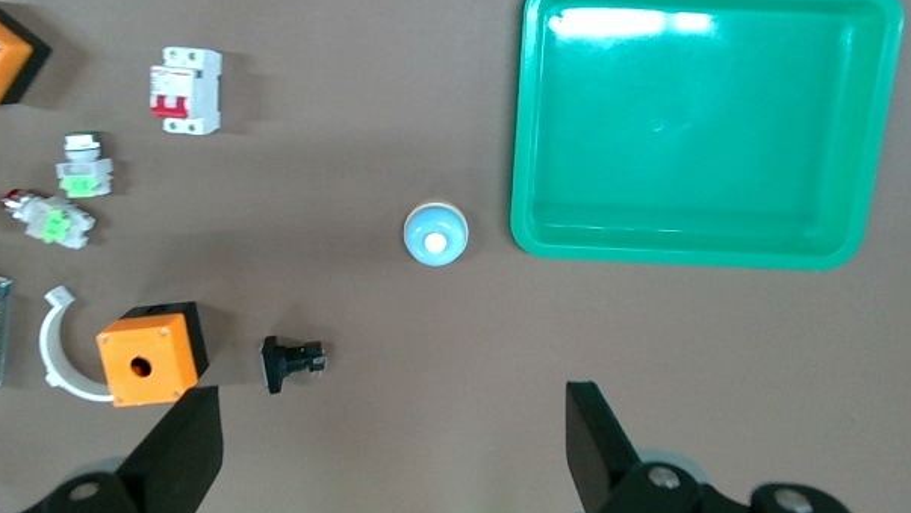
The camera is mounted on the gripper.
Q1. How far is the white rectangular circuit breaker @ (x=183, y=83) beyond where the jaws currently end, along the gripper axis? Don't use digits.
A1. Fourteen inches.

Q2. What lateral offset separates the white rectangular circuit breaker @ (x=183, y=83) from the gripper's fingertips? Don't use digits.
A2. Eight inches to the left.

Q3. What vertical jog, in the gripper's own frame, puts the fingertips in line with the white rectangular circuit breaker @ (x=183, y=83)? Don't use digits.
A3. Four inches up.

